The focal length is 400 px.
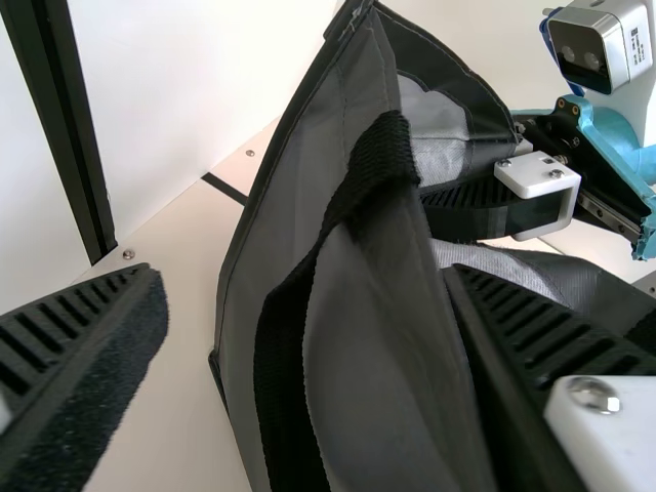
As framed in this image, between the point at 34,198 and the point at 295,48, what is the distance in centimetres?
44.5

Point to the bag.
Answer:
(360, 338)

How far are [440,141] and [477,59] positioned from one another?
0.501 m

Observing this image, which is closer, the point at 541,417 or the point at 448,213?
the point at 541,417

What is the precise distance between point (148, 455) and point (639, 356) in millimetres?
434

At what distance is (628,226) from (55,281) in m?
0.508

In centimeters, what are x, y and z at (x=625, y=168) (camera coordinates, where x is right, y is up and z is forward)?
(16.1, 3.9, 21.4)

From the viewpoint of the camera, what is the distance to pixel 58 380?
2.89 inches

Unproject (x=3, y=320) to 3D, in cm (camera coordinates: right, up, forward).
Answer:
(-6.9, -1.7, 8.4)

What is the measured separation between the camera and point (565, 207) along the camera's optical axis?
231 mm

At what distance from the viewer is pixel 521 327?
8.4 cm

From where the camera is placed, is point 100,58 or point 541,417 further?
point 100,58

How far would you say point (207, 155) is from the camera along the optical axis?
574mm

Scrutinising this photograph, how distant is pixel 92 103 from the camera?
1.115ft

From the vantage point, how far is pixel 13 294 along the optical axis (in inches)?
15.18

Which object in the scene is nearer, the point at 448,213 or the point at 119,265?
the point at 448,213

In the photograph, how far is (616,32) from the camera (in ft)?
0.645

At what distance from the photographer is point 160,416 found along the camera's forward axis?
408 mm
